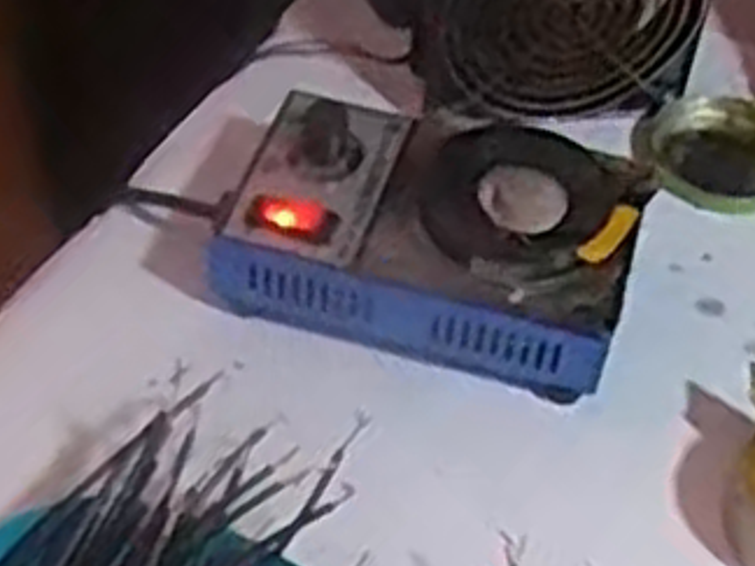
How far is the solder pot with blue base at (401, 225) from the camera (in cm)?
55.4
